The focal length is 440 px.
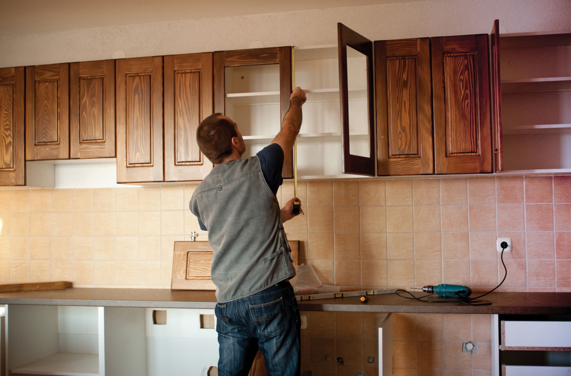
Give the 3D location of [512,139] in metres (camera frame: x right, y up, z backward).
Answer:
(1.30, 0.28, -2.53)

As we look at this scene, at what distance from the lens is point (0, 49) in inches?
121

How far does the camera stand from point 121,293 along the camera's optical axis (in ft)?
8.54

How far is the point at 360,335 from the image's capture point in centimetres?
261

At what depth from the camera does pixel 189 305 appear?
226 centimetres

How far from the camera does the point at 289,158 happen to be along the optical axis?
7.92 ft

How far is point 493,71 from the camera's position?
88.5 inches

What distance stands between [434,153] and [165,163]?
4.89 feet

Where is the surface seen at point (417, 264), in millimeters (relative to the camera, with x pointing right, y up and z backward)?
(774, -448, -2576)

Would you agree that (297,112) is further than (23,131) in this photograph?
No

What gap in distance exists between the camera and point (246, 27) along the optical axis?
2803 mm

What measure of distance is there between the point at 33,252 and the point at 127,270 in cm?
69

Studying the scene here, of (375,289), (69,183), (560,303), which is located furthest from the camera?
(69,183)

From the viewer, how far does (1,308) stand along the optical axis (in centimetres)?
252

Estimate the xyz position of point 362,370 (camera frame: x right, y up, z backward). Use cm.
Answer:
(46, -108, -261)

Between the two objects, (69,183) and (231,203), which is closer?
(231,203)

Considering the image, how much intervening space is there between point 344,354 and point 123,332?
1.30m

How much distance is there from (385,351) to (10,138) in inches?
98.3

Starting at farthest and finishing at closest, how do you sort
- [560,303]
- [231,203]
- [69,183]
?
1. [69,183]
2. [560,303]
3. [231,203]

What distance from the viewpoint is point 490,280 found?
2.51 m

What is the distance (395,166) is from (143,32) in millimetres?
1859

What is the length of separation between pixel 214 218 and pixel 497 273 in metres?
1.69
